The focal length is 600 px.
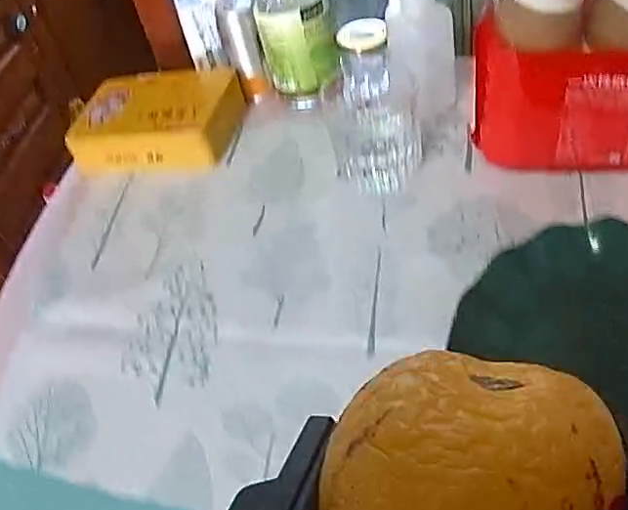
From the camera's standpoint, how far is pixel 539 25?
1.199 ft

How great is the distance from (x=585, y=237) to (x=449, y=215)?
117 millimetres

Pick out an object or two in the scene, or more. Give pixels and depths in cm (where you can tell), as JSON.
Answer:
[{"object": "glass", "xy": [377, 135]}, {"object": "table", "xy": [234, 302], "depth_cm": 48.3}, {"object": "yellow box", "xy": [155, 121], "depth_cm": 58.6}, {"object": "large orange", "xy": [473, 497], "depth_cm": 7.8}]

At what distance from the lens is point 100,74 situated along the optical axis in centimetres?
176.0

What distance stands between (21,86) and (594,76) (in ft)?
4.86

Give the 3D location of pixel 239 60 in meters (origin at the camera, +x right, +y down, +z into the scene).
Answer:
(-0.085, -0.203, 0.611)

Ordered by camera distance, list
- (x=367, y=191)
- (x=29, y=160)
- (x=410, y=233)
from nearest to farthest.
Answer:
(x=410, y=233)
(x=367, y=191)
(x=29, y=160)

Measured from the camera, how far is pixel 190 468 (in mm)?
404

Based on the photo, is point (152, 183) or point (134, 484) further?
point (152, 183)

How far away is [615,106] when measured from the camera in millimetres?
407

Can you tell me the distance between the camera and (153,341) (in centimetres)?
47.9

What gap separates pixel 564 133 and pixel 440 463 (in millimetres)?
426

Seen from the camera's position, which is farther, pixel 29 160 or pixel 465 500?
pixel 29 160

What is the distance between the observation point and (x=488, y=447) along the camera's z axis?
0.08 m

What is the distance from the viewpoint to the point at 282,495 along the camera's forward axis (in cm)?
9.1

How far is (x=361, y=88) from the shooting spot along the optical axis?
1.828 feet

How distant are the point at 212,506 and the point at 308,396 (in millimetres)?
104

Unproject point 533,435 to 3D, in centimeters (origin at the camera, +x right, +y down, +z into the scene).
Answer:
(3.2, 2.7, 8.3)
